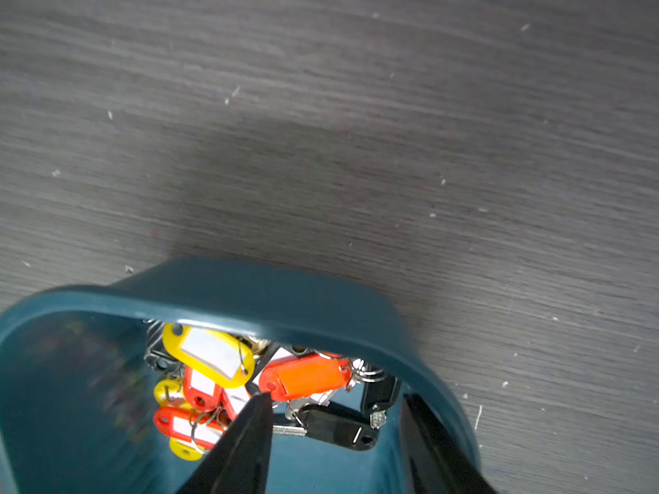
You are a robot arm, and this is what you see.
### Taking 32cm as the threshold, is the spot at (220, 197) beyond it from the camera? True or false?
false

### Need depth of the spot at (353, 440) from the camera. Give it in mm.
Estimated at 157mm.

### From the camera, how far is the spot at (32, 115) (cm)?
It's roughly 13.8cm from the lens.

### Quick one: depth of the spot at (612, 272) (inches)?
The camera is 4.6in from the spot at (612, 272).

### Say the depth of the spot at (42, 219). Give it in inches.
The camera is 6.1in from the spot at (42, 219).

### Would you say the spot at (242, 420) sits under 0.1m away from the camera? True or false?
true

